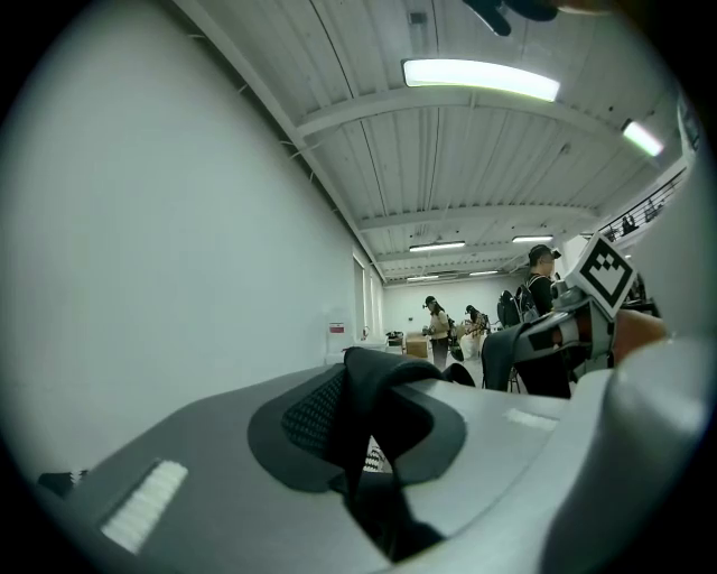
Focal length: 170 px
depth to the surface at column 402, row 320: 5710mm
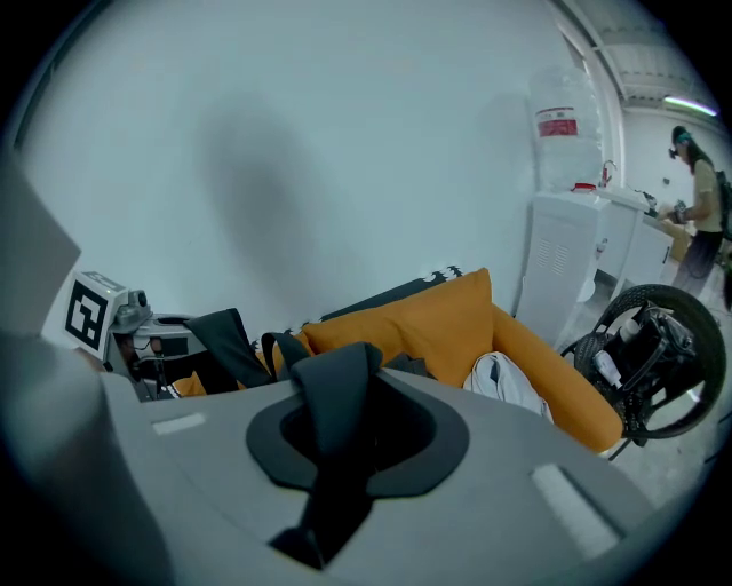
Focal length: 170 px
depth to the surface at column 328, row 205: 415mm
